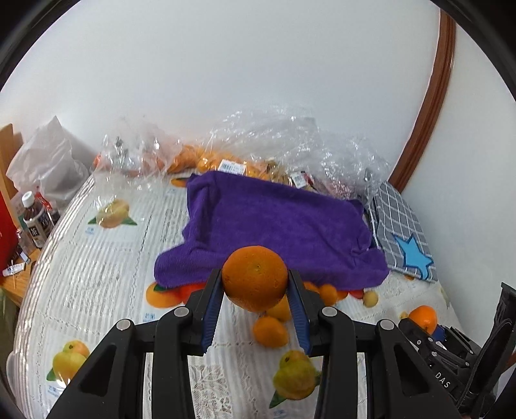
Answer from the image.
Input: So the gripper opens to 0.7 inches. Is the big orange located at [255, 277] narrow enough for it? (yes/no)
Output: no
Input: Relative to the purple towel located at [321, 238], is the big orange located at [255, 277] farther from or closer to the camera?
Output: closer
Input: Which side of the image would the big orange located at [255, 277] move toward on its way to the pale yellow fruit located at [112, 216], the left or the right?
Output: left
